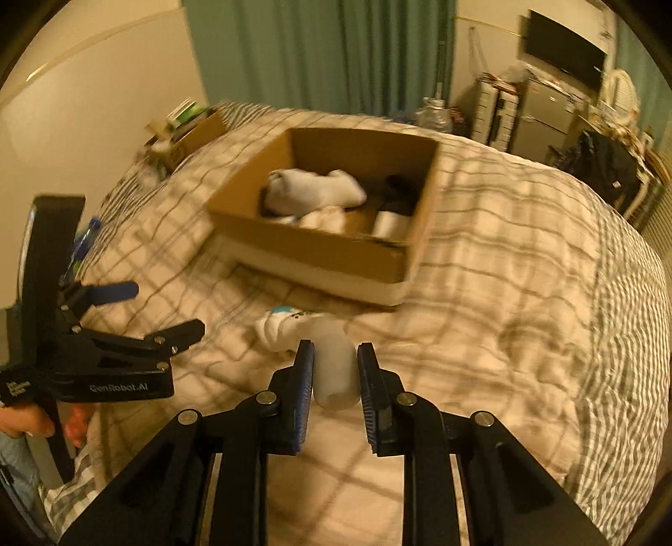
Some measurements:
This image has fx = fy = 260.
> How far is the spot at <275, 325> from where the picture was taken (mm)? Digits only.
205
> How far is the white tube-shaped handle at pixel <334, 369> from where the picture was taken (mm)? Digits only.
109
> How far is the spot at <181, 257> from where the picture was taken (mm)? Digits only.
335
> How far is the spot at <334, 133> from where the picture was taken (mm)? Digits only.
322
